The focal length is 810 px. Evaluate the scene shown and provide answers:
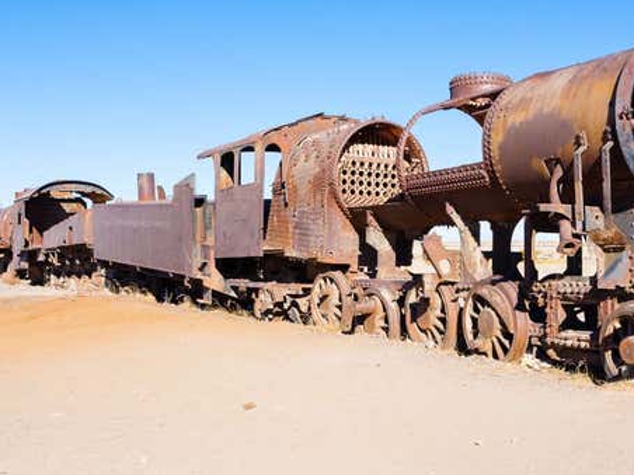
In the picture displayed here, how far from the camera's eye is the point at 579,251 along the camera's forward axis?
7.55 metres

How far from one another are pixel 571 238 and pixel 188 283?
949 centimetres

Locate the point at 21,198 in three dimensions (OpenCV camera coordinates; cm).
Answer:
(-900, -121, 2505)

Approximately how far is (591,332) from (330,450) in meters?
3.62

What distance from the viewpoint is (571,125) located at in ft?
24.5

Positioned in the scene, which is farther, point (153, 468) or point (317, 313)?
point (317, 313)

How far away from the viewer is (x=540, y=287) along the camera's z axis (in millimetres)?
8303

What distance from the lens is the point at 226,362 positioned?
8734mm

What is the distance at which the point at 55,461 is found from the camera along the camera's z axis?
5275mm

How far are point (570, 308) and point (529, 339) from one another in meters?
0.57

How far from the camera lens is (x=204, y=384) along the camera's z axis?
299 inches

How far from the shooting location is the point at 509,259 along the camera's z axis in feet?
33.8

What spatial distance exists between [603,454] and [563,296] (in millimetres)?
2964

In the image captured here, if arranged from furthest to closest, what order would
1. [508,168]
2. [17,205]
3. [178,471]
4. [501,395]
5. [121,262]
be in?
[17,205]
[121,262]
[508,168]
[501,395]
[178,471]

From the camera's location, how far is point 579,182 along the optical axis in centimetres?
729

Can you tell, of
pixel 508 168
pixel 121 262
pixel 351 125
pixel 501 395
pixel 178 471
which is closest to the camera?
pixel 178 471

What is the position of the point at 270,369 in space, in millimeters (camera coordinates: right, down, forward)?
(-470, 1325, 8280)

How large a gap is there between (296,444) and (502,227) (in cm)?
535

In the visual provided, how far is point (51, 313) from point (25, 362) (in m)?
5.62

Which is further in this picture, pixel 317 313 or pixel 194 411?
pixel 317 313

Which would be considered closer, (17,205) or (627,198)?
(627,198)

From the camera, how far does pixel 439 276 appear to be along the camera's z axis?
33.0 ft

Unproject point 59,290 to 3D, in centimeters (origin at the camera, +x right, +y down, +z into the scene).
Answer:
(-724, 149, 2320)
